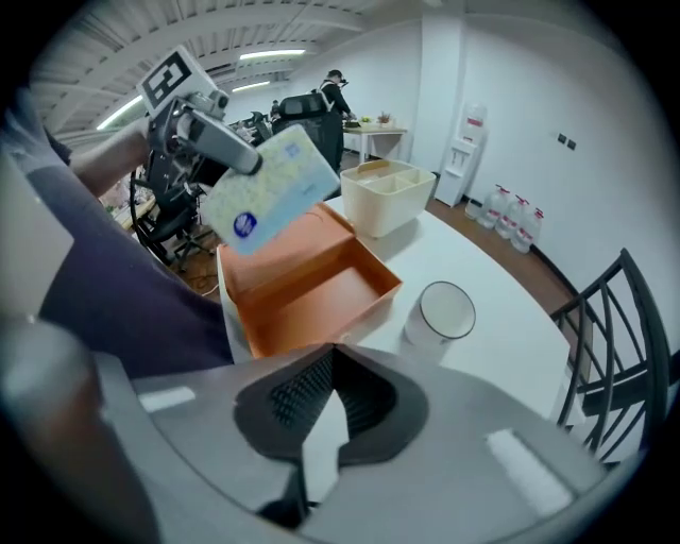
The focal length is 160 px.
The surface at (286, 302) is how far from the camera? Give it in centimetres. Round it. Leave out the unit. 28
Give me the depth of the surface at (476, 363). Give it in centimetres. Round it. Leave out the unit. 20
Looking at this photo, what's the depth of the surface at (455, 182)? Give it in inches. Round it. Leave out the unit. 62
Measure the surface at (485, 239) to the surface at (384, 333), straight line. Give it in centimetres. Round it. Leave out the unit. 201
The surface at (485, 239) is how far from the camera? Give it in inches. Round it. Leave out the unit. 57
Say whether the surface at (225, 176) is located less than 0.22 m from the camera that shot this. Yes
